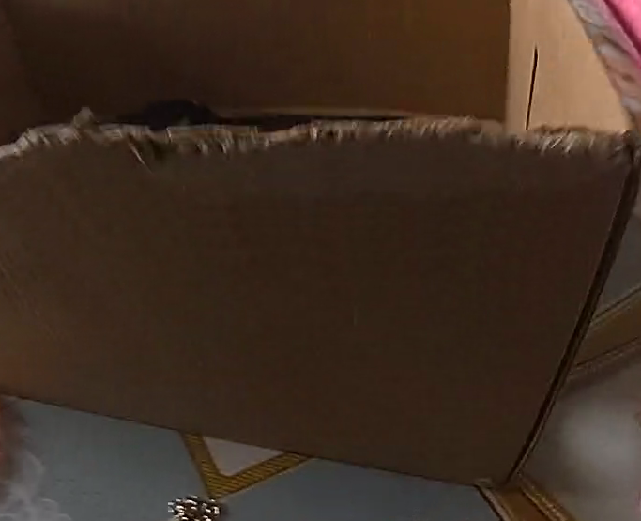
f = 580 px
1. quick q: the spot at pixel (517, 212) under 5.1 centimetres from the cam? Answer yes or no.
no
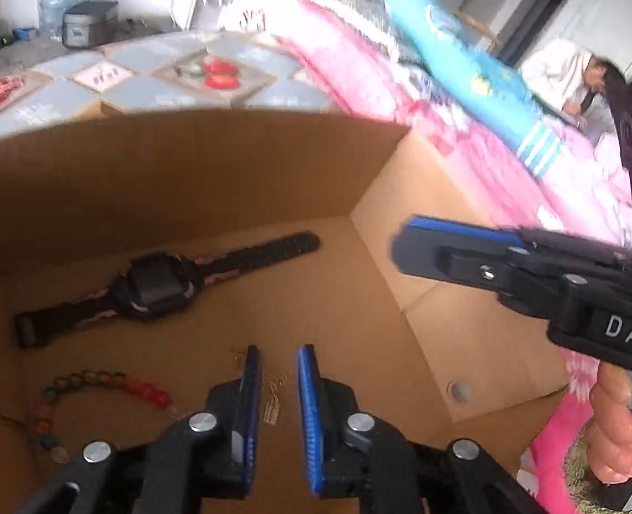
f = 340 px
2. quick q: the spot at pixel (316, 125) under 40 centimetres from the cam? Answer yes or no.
yes
